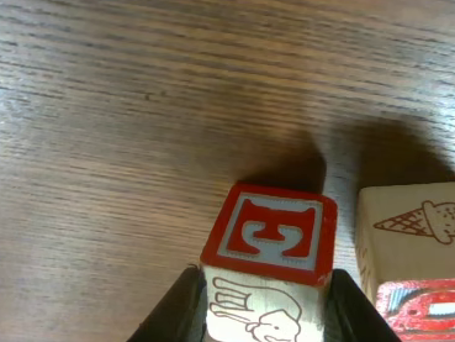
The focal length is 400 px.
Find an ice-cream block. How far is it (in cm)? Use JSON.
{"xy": [435, 275], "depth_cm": 9.0}
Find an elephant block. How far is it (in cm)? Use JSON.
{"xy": [269, 248], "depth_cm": 9.0}
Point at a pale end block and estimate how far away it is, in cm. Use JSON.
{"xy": [265, 316], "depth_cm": 9.1}
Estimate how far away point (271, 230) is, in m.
0.095
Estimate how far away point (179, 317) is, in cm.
6.9
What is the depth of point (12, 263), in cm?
14.2
